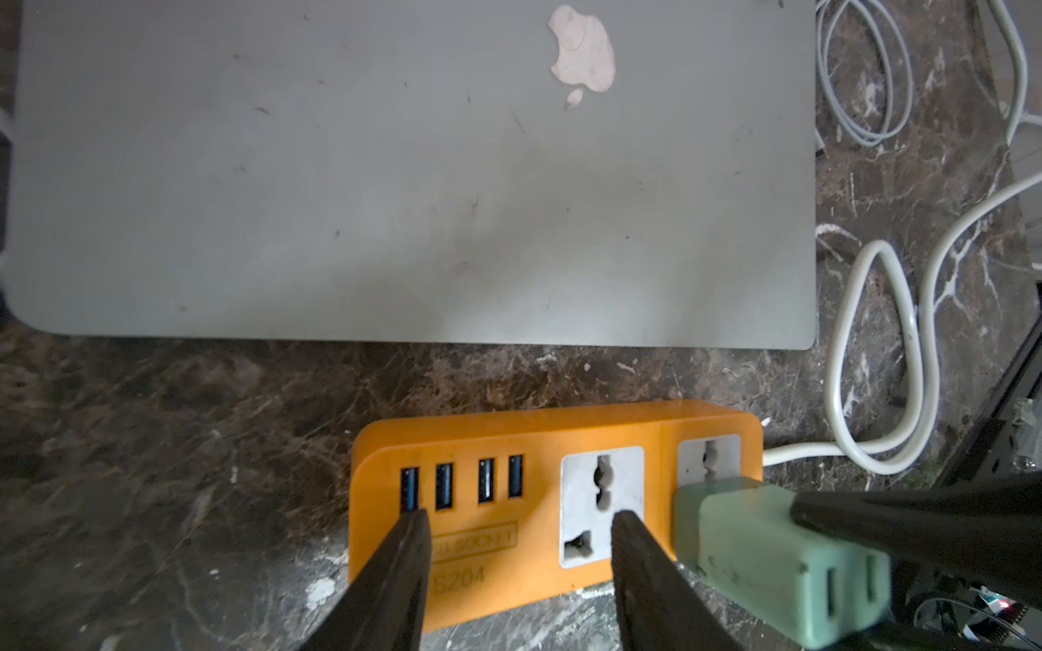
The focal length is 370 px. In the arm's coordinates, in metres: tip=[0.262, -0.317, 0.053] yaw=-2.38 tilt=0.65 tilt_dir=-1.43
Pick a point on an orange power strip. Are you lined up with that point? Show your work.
Orange power strip: at (497, 530)
Spot straight below the gripper: (497, 509)
Error right in the image ~ -0.001 m
Error up in the image ~ -0.005 m
Image right, in the arm's axes = (cos(yaw), sin(yaw)) = (cos(-2.38), sin(-2.38)) = (-0.724, -0.690)
Image up, in the arm's axes = (-sin(yaw), cos(yaw)) = (0.690, -0.724)
Move = error right * image right + error up * image up = -0.001 * (-0.724, -0.690) + (-0.005) * (0.690, -0.724) = (-0.003, 0.004) m
New position = tip + move = (0.262, -0.317) + (-0.003, 0.004) = (0.259, -0.313) m
Distance to move = sqrt((-0.003)**2 + 0.004**2) = 0.005 m
Lined up (within 0.02 m)? 0.005 < 0.02, so yes
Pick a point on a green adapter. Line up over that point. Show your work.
Green adapter: at (812, 581)
Spot straight below the gripper: (497, 509)
Error right in the image ~ 0.069 m
Error up in the image ~ -0.012 m
Image right, in the arm's axes = (cos(yaw), sin(yaw)) = (cos(-2.38), sin(-2.38)) = (-0.724, -0.690)
Image up, in the arm's axes = (-sin(yaw), cos(yaw)) = (0.690, -0.724)
Move = error right * image right + error up * image up = 0.069 * (-0.724, -0.690) + (-0.012) * (0.690, -0.724) = (-0.058, -0.039) m
New position = tip + move = (0.262, -0.317) + (-0.058, -0.039) = (0.204, -0.356) m
Distance to move = sqrt((-0.058)**2 + (-0.039)**2) = 0.070 m
Lined up already (within 0.02 m)? 0.070 >= 0.02, so no
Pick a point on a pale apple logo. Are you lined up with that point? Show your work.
Pale apple logo: at (584, 64)
Spot straight below the gripper: (497, 509)
Error right in the image ~ 0.041 m
Error up in the image ~ 0.147 m
Image right, in the arm's axes = (cos(yaw), sin(yaw)) = (cos(-2.38), sin(-2.38)) = (-0.724, -0.690)
Image up, in the arm's axes = (-sin(yaw), cos(yaw)) = (0.690, -0.724)
Move = error right * image right + error up * image up = 0.041 * (-0.724, -0.690) + 0.147 * (0.690, -0.724) = (0.072, -0.135) m
New position = tip + move = (0.262, -0.317) + (0.072, -0.135) = (0.334, -0.452) m
Distance to move = sqrt(0.072**2 + (-0.135)**2) = 0.153 m
Lined up (within 0.02 m)? 0.153 >= 0.02, so no
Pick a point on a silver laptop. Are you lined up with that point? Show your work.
Silver laptop: at (287, 168)
Spot straight below the gripper: (497, 509)
Error right in the image ~ -0.057 m
Error up in the image ~ 0.093 m
Image right, in the arm's axes = (cos(yaw), sin(yaw)) = (cos(-2.38), sin(-2.38)) = (-0.724, -0.690)
Image up, in the arm's axes = (-sin(yaw), cos(yaw)) = (0.690, -0.724)
Move = error right * image right + error up * image up = -0.057 * (-0.724, -0.690) + 0.093 * (0.690, -0.724) = (0.105, -0.028) m
New position = tip + move = (0.262, -0.317) + (0.105, -0.028) = (0.367, -0.345) m
Distance to move = sqrt(0.105**2 + (-0.028)**2) = 0.109 m
Lined up (within 0.02 m)? 0.109 >= 0.02, so no
